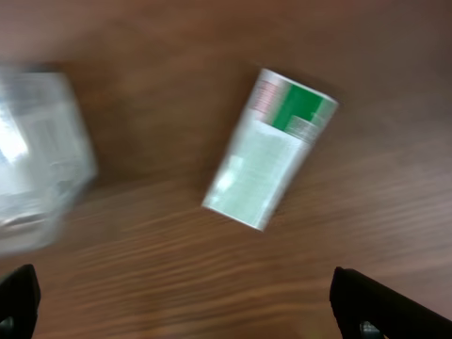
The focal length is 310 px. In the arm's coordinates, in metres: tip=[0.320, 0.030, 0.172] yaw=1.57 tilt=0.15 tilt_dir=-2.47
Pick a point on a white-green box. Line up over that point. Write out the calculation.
White-green box: at (287, 112)
Where the gripper would land: (213, 145)
Offset right in the picture ≈ 0.056 m
Offset up in the picture ≈ 0.033 m
Picture right, in the arm's axes = (cos(yaw), sin(yaw)) = (cos(1.57), sin(1.57)) = (0.001, 1.000)
Picture up, in the arm's axes = (-sin(yaw), cos(yaw)) = (-1.000, 0.001)
Move = offset right × picture right + offset up × picture up = 0.056 × (0.001, 1.000) + 0.033 × (-1.000, 0.001) = (-0.033, 0.056) m
Target = tip + move = (0.320, 0.030) + (-0.033, 0.056) = (0.287, 0.086) m
Length of the move = √((-0.033)² + 0.056²) = 0.065 m
Already lined up (within 0.02 m)? 0.065 ≥ 0.02, so no
